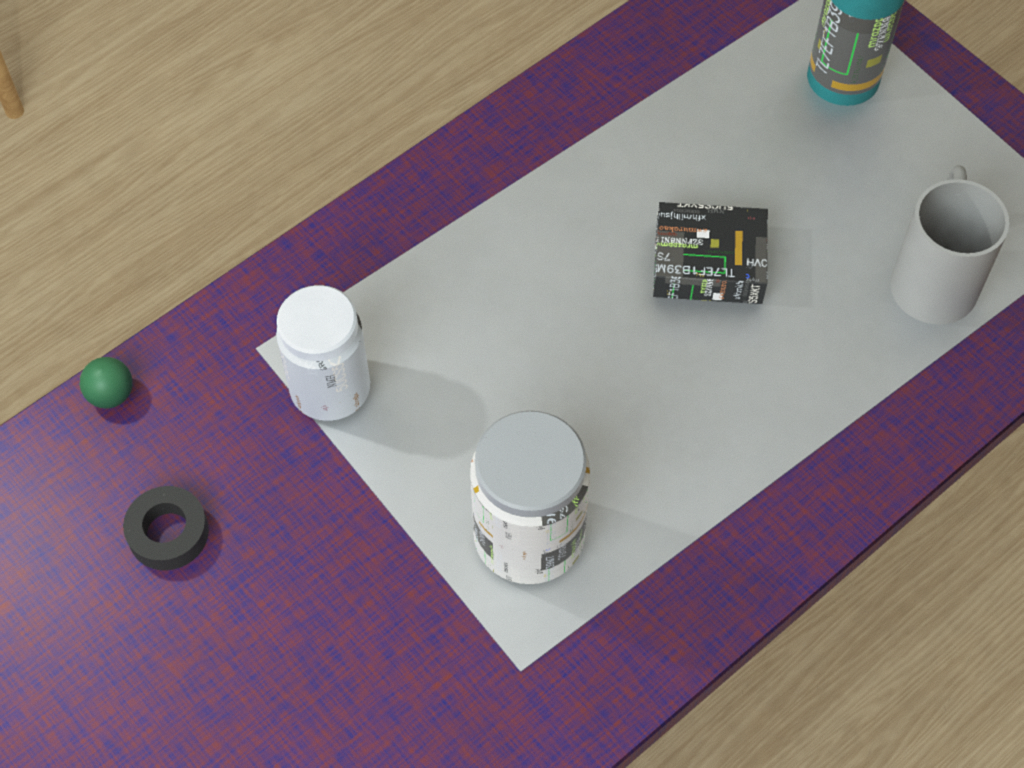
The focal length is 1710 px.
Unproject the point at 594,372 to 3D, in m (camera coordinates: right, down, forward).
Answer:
(0.064, -0.009, 1.328)

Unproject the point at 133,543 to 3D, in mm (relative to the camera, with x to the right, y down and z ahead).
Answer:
(-275, 116, 1241)

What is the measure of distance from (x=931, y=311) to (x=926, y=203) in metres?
0.086

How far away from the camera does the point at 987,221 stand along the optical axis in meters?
1.313

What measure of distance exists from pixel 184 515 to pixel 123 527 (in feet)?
0.147

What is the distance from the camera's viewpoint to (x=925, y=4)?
8.799 ft

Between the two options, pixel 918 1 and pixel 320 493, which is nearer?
pixel 320 493

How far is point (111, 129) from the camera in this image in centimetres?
256.7

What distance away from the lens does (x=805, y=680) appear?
2.147 m

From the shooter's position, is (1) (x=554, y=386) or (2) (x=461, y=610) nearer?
(2) (x=461, y=610)

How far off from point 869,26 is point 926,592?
1036 mm

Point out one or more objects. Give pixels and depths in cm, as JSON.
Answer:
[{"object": "mug", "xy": [956, 227], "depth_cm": 134.4}, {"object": "jar", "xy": [323, 352], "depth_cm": 121.7}]

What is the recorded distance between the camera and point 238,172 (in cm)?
252.8

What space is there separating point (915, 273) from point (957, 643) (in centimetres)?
98.9

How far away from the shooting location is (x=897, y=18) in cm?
137.7

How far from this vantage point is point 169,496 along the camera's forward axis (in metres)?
1.259

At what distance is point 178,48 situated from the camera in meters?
2.642

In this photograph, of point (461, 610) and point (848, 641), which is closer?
point (461, 610)
